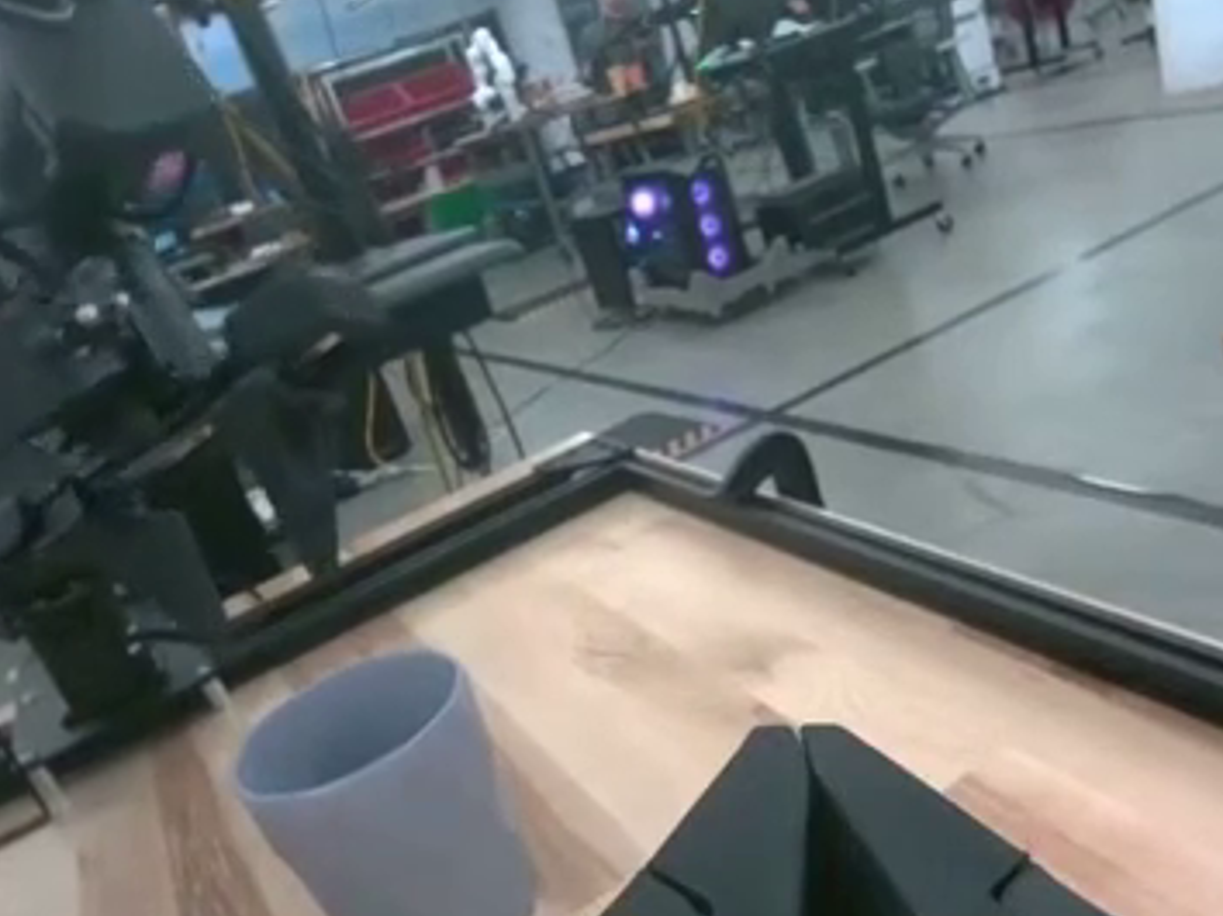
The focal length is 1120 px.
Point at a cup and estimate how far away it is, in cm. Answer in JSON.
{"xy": [371, 793], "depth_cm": 36.4}
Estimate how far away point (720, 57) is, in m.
4.670
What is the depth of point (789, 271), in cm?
479.9
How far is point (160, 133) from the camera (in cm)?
38.4
